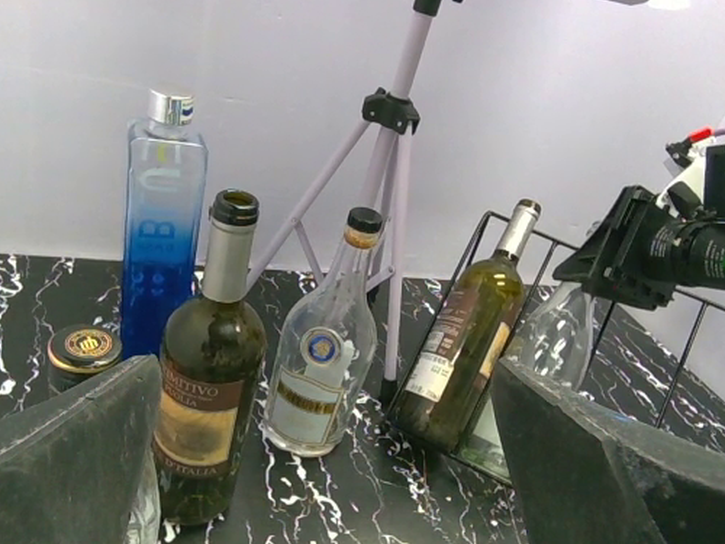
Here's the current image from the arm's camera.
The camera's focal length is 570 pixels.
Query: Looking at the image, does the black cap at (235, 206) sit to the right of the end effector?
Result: No.
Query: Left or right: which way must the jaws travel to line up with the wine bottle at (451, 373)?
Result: Right.
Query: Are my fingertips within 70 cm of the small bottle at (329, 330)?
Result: Yes.
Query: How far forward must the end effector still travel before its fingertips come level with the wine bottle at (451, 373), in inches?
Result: 9.2 in.
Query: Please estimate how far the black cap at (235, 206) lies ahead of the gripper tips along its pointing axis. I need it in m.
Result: 0.182 m.
